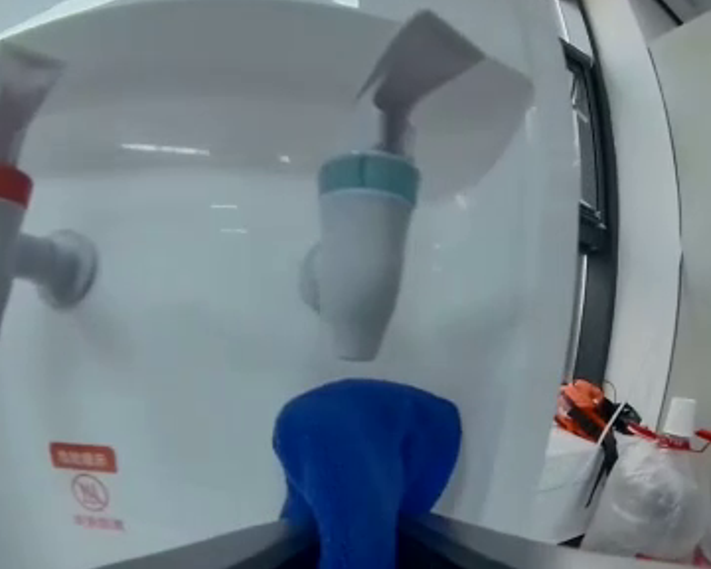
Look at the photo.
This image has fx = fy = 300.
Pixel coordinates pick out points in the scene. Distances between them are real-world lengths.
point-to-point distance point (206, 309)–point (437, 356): 9.5 centimetres
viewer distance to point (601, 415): 63.6 centimetres
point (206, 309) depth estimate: 10.9 centimetres
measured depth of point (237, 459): 10.1 centimetres
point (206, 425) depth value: 10.1 centimetres
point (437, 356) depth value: 12.1 centimetres
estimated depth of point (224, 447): 10.1 centimetres
